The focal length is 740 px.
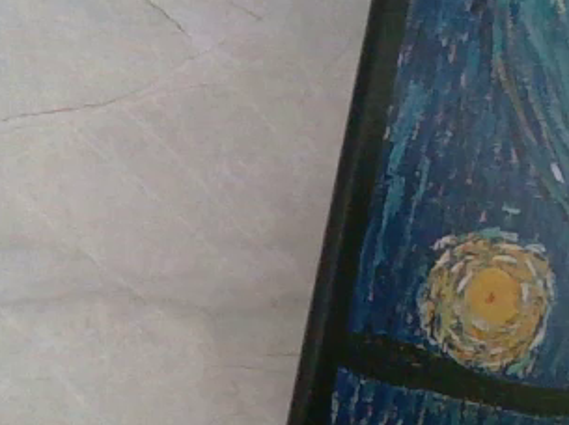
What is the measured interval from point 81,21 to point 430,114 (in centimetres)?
11.6

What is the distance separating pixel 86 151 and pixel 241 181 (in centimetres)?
3.8

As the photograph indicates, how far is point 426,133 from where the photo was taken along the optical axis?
0.09 m

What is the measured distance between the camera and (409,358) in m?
0.09

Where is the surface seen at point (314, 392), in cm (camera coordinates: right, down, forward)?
(0.4, 2.3, 9.2)

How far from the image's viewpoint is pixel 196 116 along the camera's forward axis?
0.580 feet

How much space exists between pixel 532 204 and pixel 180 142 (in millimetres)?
106

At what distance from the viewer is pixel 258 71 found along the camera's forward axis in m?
0.18

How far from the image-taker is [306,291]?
175 millimetres

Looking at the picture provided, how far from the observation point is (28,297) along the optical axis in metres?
0.18

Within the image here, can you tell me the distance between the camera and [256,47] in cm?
17.6

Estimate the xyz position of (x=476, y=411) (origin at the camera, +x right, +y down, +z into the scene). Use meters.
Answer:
(0.024, 0.025, 0.088)

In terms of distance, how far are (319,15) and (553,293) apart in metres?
0.11

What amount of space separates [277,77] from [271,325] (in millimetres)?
59

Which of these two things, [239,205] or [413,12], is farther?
[239,205]

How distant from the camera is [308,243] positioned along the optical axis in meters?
0.17

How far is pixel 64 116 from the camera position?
7.05 inches

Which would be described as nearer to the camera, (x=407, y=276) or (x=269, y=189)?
(x=407, y=276)

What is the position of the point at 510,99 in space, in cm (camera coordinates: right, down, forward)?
(2.8, -1.4, 8.8)

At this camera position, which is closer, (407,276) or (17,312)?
(407,276)

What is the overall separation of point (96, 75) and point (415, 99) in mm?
109
